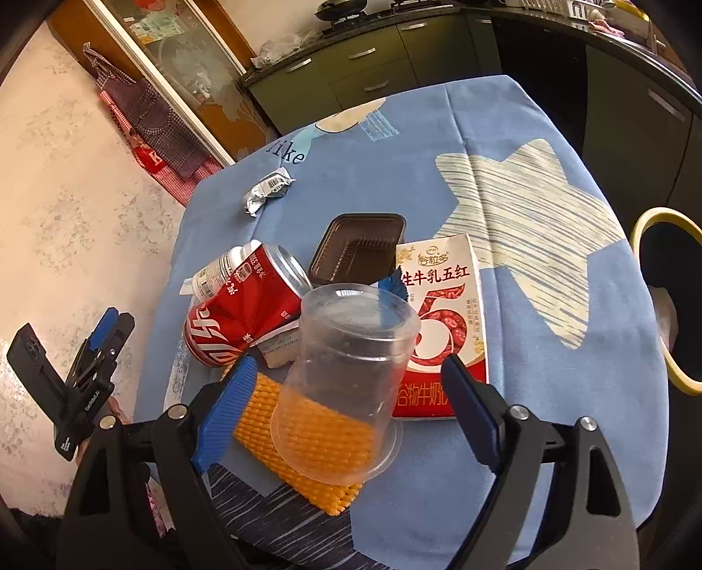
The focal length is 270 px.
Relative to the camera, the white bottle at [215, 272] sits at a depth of 24cm.
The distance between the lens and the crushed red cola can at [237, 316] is 19cm.
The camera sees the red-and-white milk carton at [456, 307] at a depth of 14cm.
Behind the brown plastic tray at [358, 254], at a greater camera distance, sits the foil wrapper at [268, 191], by 9cm.
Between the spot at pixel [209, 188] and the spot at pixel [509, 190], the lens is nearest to the spot at pixel [509, 190].
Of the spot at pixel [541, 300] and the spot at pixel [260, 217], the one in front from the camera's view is the spot at pixel [541, 300].
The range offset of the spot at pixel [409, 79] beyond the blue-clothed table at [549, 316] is 98cm.
